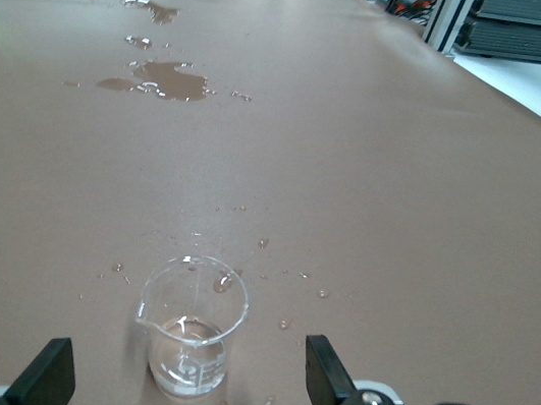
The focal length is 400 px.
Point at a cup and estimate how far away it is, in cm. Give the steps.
Pixel: (193, 305)
Edge pixels: (138, 308), (229, 341)
Span in the image = √((229 - 138)² + (341 - 308)²) = 97 px
Real span ≈ 6.0 cm
Depth = focal length × real span / span in the image = 400 × 6.0 / 97 = 24.7 cm
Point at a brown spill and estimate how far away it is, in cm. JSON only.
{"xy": [161, 15], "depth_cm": 72.0}
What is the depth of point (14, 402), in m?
0.111
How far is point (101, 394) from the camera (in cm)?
20.4
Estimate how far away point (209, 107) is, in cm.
46.3
